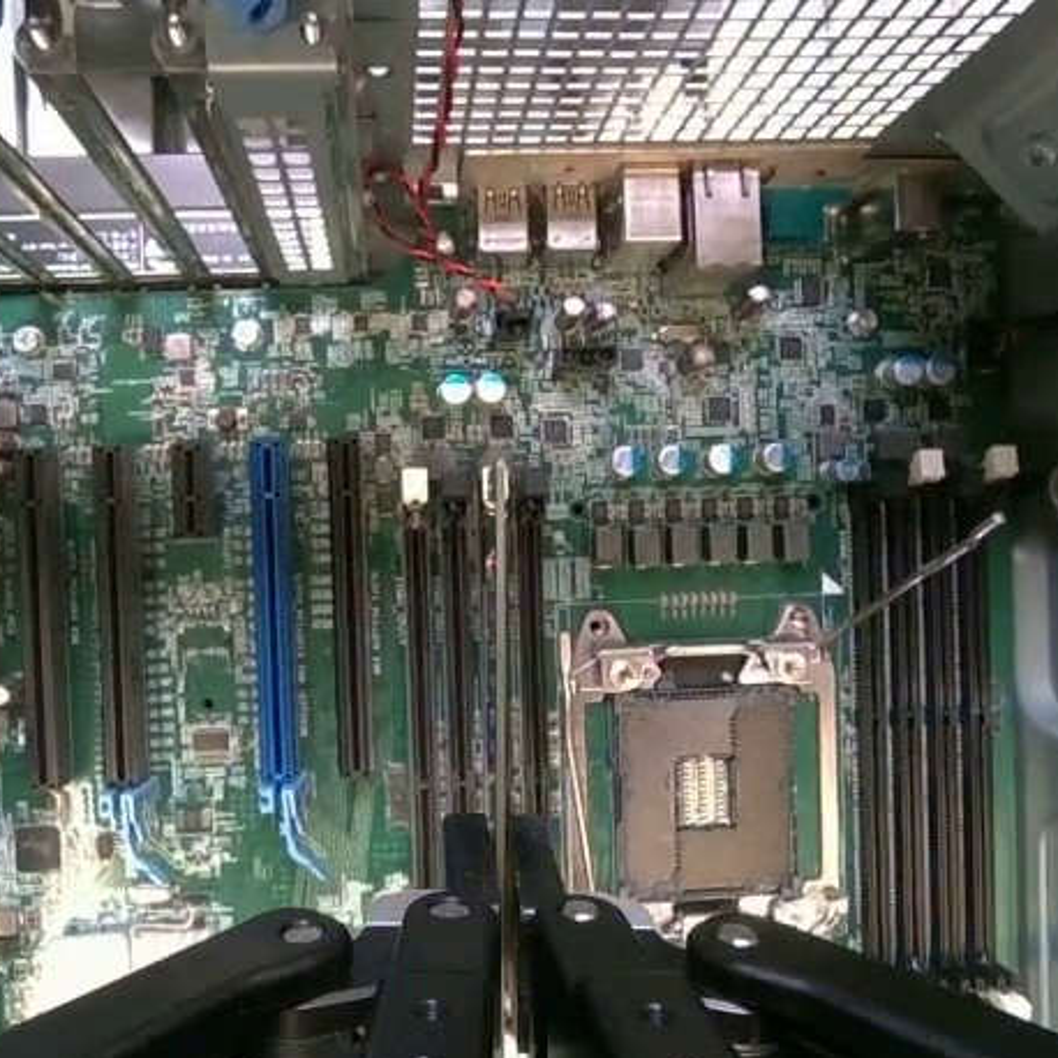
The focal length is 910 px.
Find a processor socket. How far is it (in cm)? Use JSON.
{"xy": [705, 786], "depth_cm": 25.0}
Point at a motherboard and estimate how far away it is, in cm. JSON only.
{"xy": [197, 673], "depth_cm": 24.6}
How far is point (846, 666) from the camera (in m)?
0.253
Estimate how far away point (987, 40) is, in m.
0.170
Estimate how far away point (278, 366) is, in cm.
24.6
